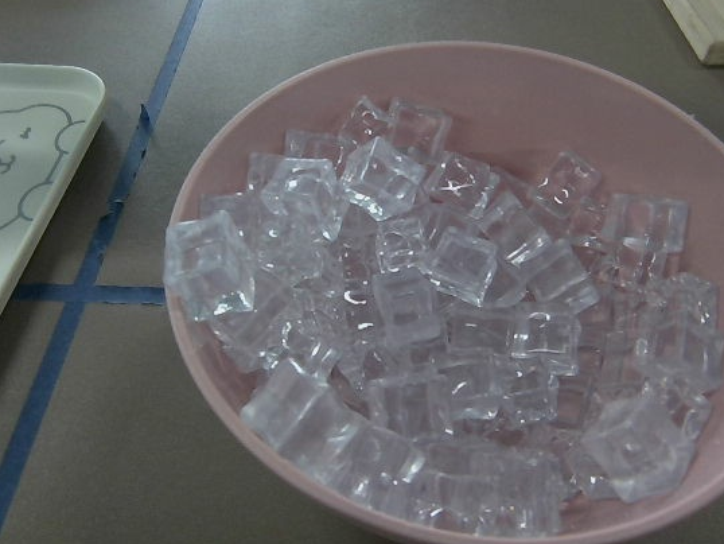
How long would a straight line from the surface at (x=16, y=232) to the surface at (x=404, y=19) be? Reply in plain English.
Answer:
From the surface at (x=16, y=232) to the surface at (x=404, y=19) it is 288mm.
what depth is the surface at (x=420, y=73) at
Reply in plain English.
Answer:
Along the camera's viewing axis, the surface at (x=420, y=73) is 268mm out.
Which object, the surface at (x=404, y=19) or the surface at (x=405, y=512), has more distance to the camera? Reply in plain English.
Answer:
Between the surface at (x=404, y=19) and the surface at (x=405, y=512), the greater distance from the camera belongs to the surface at (x=404, y=19).
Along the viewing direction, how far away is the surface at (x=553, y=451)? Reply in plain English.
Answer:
From where the picture was taken, the surface at (x=553, y=451) is about 213mm away.
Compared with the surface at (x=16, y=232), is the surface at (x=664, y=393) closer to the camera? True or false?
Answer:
true
